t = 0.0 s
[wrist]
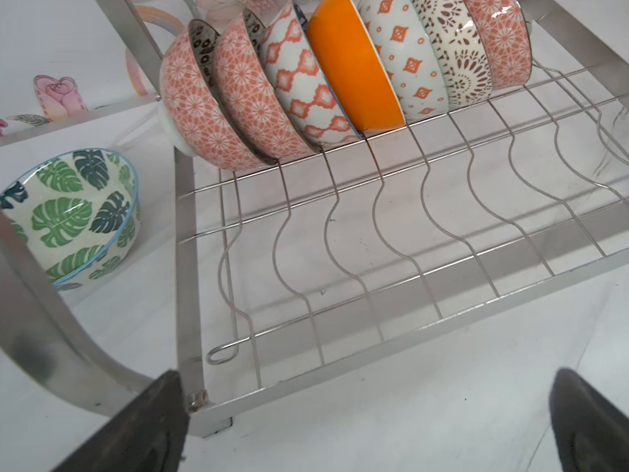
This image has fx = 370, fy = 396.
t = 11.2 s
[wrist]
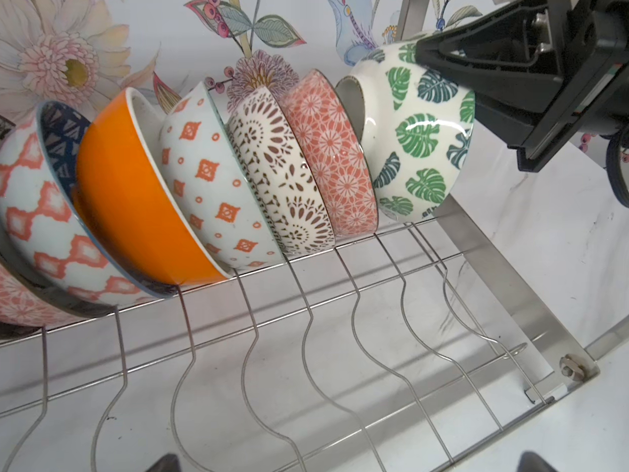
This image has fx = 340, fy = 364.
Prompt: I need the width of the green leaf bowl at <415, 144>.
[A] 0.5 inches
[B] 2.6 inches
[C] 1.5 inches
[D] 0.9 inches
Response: B

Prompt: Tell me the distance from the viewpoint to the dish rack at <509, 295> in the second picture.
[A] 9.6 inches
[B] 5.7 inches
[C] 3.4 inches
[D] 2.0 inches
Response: A

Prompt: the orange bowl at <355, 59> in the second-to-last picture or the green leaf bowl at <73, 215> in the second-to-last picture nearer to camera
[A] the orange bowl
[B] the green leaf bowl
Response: A

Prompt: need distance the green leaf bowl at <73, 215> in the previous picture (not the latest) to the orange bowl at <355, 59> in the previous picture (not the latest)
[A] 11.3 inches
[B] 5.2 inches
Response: A

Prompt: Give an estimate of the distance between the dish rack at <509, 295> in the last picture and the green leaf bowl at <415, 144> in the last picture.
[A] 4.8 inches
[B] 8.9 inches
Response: A

